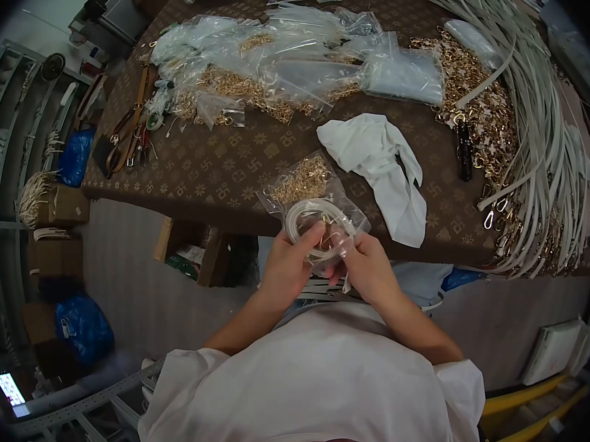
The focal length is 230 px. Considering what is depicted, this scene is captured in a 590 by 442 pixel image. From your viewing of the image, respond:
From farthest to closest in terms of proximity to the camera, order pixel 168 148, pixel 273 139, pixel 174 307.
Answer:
pixel 174 307, pixel 168 148, pixel 273 139

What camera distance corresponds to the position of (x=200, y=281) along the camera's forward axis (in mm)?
953

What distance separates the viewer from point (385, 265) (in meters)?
0.242

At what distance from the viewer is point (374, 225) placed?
12.05 inches

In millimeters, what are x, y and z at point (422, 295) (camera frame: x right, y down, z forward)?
(295, 171, 443)

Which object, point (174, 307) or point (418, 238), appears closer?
point (418, 238)

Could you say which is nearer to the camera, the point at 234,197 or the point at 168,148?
the point at 234,197

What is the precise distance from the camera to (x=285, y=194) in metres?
0.334

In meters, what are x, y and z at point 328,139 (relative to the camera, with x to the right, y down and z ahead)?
(0.048, -0.114, 0.301)

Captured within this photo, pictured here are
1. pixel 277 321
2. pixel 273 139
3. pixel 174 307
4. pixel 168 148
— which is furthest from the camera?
pixel 174 307

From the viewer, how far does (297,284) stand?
28.5cm

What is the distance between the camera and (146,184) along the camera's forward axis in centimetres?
40.5

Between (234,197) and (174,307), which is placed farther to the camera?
(174,307)

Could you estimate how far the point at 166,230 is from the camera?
1.025 metres

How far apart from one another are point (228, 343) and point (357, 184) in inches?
12.40

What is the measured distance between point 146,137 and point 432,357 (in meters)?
0.674

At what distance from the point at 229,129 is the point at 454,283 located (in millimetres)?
1139

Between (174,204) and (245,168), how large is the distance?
167 mm

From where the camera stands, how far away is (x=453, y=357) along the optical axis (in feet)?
0.712

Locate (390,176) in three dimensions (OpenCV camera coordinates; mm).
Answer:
(136, -63, 300)

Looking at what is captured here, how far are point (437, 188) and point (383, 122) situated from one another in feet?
0.425

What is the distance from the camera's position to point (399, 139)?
0.966 feet

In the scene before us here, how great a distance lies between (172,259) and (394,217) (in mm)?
1066
